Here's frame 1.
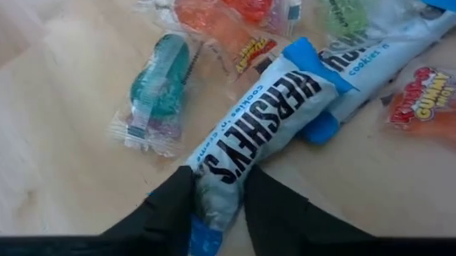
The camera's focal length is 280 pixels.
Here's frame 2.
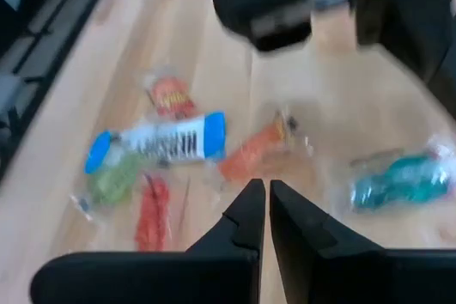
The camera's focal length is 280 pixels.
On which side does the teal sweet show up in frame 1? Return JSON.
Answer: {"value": "left"}
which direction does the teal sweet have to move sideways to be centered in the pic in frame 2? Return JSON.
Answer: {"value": "left"}
